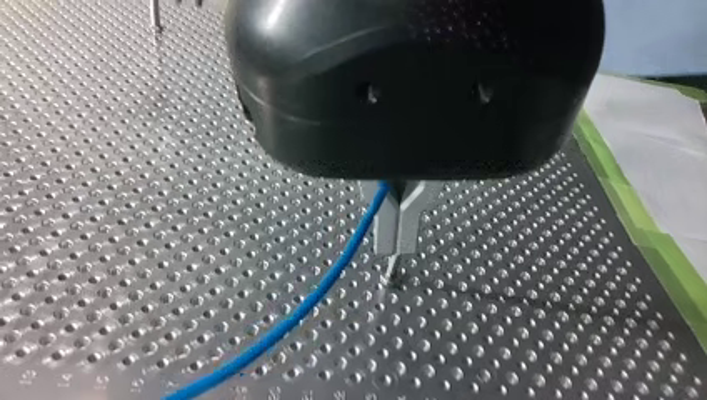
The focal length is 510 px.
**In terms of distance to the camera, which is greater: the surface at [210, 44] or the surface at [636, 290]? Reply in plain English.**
The surface at [210, 44], by depth.

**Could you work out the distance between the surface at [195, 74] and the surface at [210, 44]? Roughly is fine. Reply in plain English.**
About 88 millimeters apart.

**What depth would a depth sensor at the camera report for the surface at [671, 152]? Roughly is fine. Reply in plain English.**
Close to 683 millimeters.

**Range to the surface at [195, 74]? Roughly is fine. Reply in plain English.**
Looks like 595 millimeters.

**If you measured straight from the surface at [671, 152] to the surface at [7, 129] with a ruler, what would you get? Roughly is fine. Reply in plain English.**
About 768 millimeters apart.

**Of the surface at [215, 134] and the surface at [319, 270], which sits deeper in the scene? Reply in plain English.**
I think the surface at [215, 134].

